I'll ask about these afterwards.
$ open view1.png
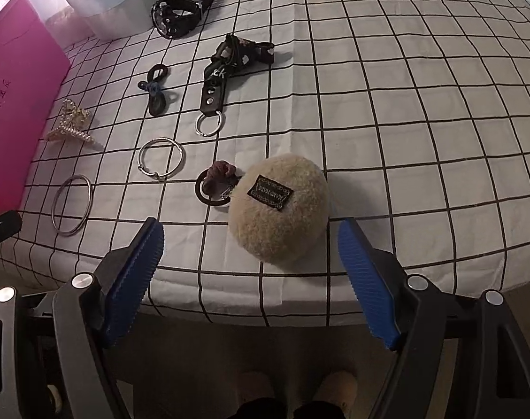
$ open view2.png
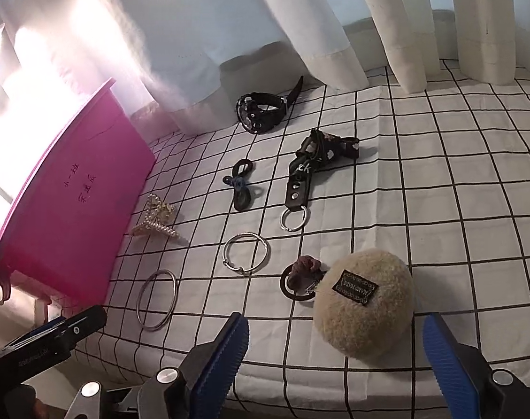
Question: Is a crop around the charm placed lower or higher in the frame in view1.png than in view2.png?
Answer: higher

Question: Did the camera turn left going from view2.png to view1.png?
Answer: no

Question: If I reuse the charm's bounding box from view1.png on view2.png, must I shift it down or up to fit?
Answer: down

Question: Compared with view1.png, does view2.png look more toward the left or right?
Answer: left

